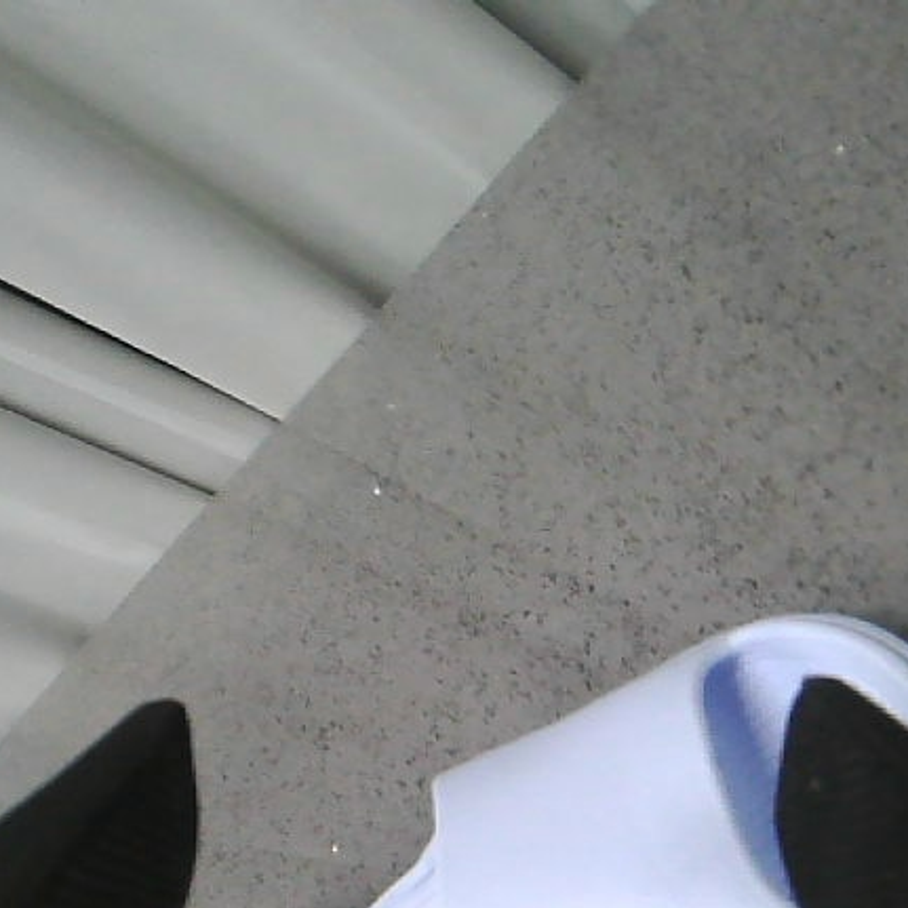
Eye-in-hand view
<question>If I want the fingers aimed exactly at the slipper near <601, 873>, how do I shift them without going forward?
(A) left: 3 cm, then down: 9 cm
(B) right: 3 cm, then down: 9 cm
(C) left: 3 cm, then up: 9 cm
(D) right: 3 cm, then up: 9 cm</question>
<answer>B</answer>
<question>please estimate depth for the slipper near <601, 873>
(A) 12 cm
(B) 6 cm
(C) 23 cm</question>
<answer>C</answer>
